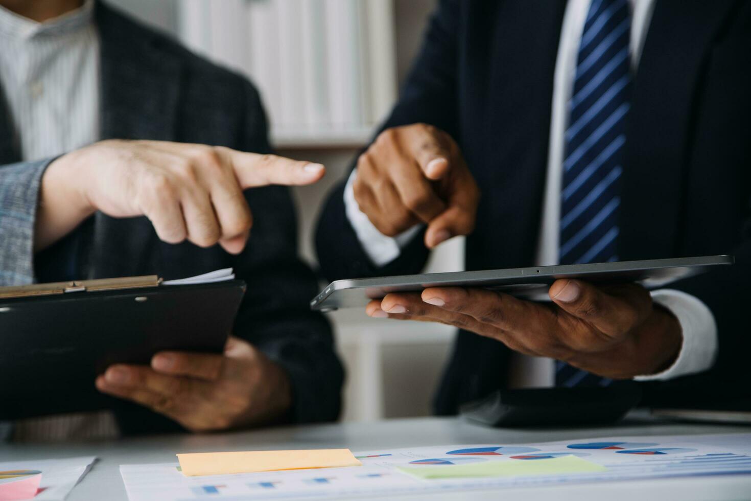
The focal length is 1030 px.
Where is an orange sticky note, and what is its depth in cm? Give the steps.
Pixel: (264, 461)
Endpoints: (180, 464), (356, 458)
Size in the image = √((356 - 180)² + (464 - 458)²) = 176 px
True size ≈ 8.2 cm
Depth = focal length · true size / size in the image = 1030 · 8.2 / 176 = 48.0 cm
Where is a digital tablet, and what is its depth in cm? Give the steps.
Pixel: (517, 279)
Endpoints: (310, 303), (733, 262)
Size in the image = √((733 - 310)² + (303 - 262)²) = 425 px
True size ≈ 20.3 cm
Depth = focal length · true size / size in the image = 1030 · 20.3 / 425 = 49.2 cm
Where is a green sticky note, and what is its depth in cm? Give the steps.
Pixel: (508, 468)
Endpoints: (399, 470), (604, 467)
Size in the image = √((604 - 399)² + (470 - 467)²) = 205 px
True size ≈ 8.8 cm
Depth = focal length · true size / size in the image = 1030 · 8.8 / 205 = 44.2 cm
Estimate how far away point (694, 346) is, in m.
0.626
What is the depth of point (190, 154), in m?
0.621
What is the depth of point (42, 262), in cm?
69.7
